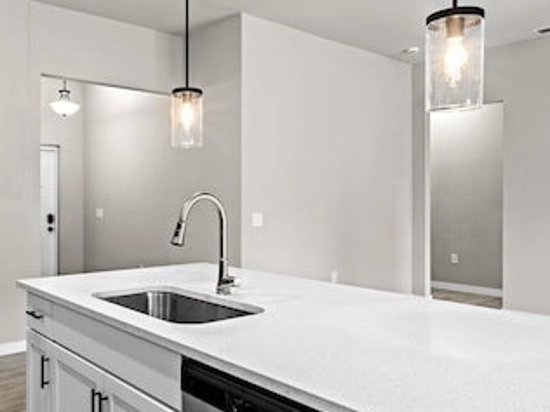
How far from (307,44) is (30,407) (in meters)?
4.20

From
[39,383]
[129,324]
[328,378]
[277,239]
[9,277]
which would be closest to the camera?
[328,378]

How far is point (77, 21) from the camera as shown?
4488mm

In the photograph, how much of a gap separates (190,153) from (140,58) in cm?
100

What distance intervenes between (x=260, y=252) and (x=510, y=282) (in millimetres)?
2870

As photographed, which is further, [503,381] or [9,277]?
[9,277]

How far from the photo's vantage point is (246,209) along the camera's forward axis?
15.5 ft

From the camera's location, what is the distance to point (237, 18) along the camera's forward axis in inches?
188

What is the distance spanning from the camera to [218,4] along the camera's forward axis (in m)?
4.48

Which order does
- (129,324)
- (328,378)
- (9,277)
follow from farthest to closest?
(9,277), (129,324), (328,378)

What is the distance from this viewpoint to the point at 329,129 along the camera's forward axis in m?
5.71

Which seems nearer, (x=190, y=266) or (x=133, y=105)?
(x=190, y=266)

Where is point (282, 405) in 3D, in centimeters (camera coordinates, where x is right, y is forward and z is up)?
(1, 123, -44)

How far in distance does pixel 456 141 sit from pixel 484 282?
1.97m

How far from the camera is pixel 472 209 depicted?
26.5 ft

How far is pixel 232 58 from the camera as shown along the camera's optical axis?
481 cm

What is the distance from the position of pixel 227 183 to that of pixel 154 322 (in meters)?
3.18

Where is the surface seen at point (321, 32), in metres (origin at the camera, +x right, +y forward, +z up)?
(0.41, 5.42, 1.68)

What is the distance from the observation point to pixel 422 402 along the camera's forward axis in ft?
3.66

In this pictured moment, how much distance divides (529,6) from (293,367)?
4.55 meters

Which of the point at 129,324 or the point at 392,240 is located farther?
the point at 392,240

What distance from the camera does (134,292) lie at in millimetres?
2311

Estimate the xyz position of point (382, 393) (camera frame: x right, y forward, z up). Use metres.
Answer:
(0.20, 1.15, -0.37)
